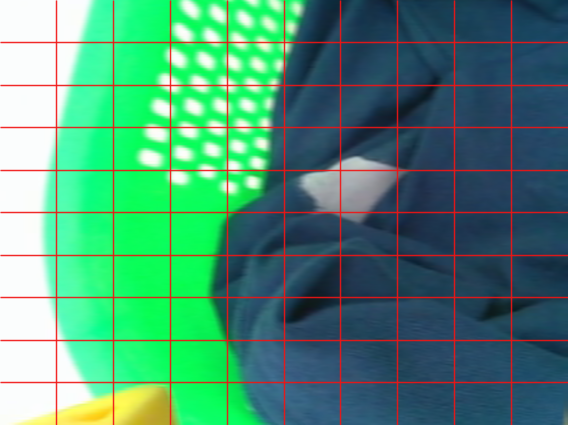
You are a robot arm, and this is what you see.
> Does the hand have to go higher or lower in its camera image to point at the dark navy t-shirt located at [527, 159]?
up
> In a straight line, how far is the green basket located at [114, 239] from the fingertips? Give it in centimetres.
8.5 centimetres
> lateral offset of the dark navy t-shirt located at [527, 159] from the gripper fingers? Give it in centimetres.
right by 5.0 centimetres
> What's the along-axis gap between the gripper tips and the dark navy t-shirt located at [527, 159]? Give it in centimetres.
8.6 centimetres
